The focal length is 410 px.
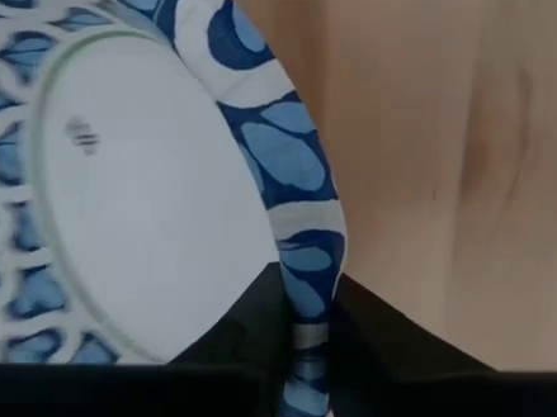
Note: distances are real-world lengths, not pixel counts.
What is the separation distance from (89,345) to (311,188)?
145mm

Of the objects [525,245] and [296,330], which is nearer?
[296,330]

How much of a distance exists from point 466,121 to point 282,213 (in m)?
0.076

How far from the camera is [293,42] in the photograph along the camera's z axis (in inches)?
5.22

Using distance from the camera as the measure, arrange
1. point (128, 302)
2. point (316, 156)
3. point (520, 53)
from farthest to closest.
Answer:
point (128, 302)
point (520, 53)
point (316, 156)

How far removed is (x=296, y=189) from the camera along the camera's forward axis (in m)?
0.077

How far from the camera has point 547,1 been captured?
0.354ft

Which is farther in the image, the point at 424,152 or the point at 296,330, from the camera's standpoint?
the point at 424,152

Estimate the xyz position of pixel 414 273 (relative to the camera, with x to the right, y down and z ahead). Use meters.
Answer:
(0.047, 0.023, 0.147)

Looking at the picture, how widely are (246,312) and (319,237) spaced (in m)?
0.019

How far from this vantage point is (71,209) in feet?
0.579

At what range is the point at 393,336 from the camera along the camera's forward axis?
0.067m

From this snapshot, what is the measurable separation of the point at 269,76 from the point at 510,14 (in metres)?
0.079

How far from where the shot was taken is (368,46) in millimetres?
125

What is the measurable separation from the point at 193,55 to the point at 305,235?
0.040m

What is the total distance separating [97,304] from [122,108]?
0.088m

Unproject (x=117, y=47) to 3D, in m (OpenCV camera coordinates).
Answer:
(-0.055, -0.054, 0.136)

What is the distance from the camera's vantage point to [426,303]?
0.149 m

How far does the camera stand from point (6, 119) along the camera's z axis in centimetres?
15.8

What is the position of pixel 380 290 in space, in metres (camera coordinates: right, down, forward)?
(0.037, 0.030, 0.154)

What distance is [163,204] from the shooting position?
0.159m

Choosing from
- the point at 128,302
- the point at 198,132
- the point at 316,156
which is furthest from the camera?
the point at 128,302

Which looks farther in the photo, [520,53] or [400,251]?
[400,251]
